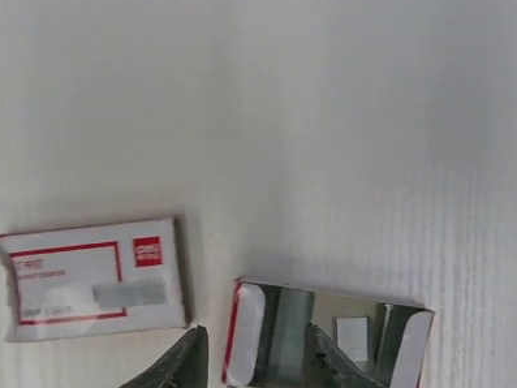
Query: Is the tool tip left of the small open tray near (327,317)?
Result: Yes.
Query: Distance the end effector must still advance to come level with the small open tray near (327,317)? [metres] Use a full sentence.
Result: Along the tool axis, the small open tray near (327,317) sits beyond the tool tip by 0.023 m.
